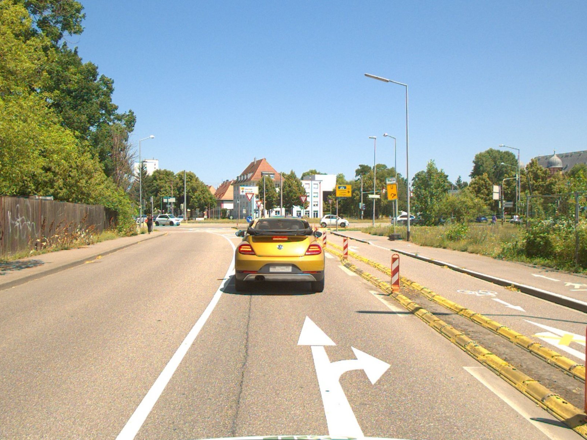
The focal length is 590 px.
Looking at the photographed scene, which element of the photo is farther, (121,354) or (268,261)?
(268,261)

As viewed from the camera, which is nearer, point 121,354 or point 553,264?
point 121,354

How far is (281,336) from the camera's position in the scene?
294 inches

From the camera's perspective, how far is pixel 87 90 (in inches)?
1904

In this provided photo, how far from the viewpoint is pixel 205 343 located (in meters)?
7.07

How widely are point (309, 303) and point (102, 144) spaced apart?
140ft

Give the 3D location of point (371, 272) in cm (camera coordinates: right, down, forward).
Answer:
(206, 134, 1579)

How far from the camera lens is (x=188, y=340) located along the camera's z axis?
7.38 meters

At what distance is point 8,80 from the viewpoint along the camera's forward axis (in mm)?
15532

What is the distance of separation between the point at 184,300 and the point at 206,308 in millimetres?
1228

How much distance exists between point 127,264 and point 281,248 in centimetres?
996

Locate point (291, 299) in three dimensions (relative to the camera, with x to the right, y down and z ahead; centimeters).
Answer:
(-3, 137, 1074)

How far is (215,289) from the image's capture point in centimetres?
1224

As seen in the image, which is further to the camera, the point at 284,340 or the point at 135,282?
the point at 135,282

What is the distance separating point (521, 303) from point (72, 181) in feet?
120

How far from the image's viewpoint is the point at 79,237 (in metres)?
29.6

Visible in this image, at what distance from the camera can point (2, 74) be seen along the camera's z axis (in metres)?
15.5

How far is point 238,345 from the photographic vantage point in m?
7.00

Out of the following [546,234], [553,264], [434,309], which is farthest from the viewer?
[546,234]

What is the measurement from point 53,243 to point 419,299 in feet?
62.1

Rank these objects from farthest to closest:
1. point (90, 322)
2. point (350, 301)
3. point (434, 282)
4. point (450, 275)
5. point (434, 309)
point (450, 275) → point (434, 282) → point (350, 301) → point (434, 309) → point (90, 322)

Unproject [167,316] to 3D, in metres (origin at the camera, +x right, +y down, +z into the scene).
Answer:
(-1.93, 1.42, 9.03)

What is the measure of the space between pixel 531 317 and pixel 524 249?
1088cm
